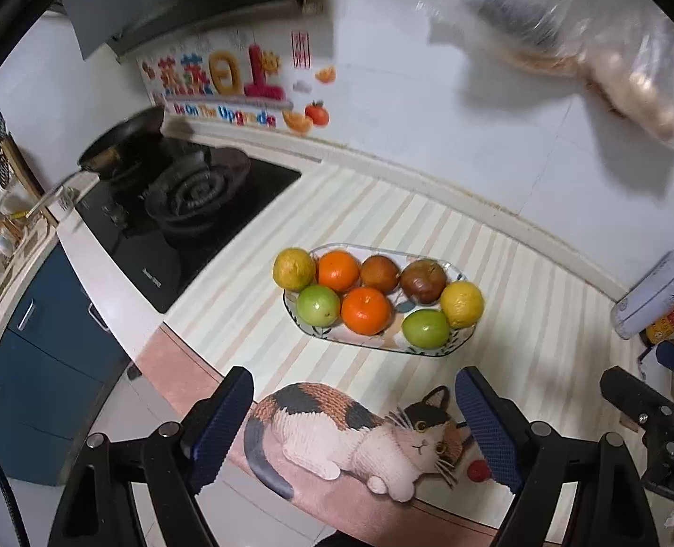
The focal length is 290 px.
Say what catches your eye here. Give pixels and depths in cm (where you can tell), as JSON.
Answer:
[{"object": "printed calico cat", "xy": [350, 435], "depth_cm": 30.9}, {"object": "dimpled yellow lemon", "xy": [461, 304], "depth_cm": 32.6}, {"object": "yellow-green citrus", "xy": [294, 269], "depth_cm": 35.8}, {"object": "oval glass plate", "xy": [450, 348]}, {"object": "bench", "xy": [539, 298], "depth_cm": 39.7}, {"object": "ringed burner", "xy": [195, 194], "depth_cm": 54.5}]

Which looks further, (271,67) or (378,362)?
(271,67)

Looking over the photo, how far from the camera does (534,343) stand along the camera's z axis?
35.6 cm

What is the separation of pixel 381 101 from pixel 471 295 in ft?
1.170

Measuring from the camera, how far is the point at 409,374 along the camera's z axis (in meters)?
0.348

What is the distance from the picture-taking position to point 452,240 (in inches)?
18.47

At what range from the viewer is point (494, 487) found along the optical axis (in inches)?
9.83

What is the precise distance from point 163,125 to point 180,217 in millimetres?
706

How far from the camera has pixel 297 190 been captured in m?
0.554

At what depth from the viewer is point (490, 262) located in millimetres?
441

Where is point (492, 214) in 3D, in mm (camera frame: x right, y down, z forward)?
(281, -111, 463)

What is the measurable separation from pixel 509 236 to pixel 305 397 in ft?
1.478

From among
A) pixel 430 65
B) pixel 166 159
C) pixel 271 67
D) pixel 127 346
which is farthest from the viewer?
pixel 166 159

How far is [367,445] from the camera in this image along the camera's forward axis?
0.984ft

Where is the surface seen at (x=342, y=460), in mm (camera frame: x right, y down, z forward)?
(4, 221, 291)

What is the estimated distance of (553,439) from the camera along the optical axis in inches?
2.16

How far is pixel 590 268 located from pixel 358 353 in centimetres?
46.4

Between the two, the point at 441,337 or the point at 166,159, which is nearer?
the point at 441,337
